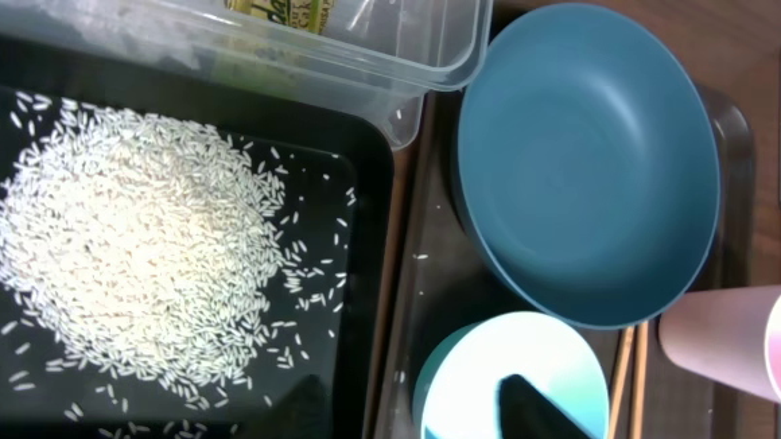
[INFO] tool tip to the cup seen at column 746, row 335: 272 mm.
[INFO] the light blue bowl seen at column 524, row 344 depth along approach from the jaw tips: 150 mm.
[INFO] the black tray seen at column 27, row 436 forward distance from tips along the gripper's pointing direction: 71 mm.
[INFO] offset from gripper axis to the black tray seen at column 27, row 436: Left 179 mm, down 99 mm.
[INFO] finger-to-brown tray seen at column 450, row 290 gap: 187 mm.
